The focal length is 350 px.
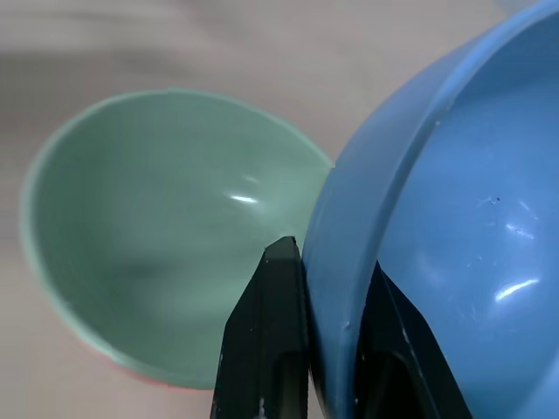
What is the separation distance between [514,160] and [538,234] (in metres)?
0.034

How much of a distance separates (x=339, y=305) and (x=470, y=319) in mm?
110

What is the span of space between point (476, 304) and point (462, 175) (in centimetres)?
5.6

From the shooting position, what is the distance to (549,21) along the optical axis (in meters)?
0.069

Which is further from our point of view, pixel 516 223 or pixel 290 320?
pixel 516 223

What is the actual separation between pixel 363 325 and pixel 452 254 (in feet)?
0.291

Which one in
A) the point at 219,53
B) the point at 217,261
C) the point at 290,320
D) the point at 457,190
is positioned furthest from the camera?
the point at 219,53

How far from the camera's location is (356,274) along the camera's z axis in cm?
5.7

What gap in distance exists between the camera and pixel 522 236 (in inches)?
5.35

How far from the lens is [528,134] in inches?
4.76

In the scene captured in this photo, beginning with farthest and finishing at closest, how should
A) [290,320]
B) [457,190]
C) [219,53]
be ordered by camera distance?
[219,53], [457,190], [290,320]

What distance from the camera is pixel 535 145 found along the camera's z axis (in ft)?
0.402

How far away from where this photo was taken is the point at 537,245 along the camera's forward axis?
13.6 centimetres

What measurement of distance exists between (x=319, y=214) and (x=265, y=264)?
0.053 ft

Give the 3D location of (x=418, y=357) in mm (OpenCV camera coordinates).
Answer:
(25, 26, 58)

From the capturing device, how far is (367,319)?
0.063m

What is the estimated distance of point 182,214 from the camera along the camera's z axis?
0.181 m

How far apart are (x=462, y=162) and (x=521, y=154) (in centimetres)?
2.4

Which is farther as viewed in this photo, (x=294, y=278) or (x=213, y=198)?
(x=213, y=198)

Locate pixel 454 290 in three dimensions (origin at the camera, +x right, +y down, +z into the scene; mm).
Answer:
(74, 34, 137)

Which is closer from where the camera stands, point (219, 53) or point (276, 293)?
point (276, 293)

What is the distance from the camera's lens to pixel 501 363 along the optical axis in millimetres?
139

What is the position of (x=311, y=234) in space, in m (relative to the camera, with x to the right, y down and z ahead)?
(0.009, 0.006, 0.077)
